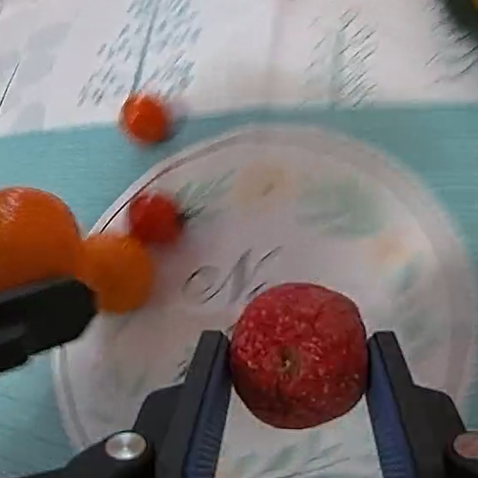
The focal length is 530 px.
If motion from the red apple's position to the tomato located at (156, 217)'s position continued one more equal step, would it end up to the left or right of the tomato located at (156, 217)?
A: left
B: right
A: left

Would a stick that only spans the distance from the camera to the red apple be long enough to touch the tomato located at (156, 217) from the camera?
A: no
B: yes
A: no

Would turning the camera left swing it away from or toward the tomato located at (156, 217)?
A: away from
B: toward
B: toward

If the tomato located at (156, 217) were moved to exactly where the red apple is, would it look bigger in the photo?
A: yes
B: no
A: yes

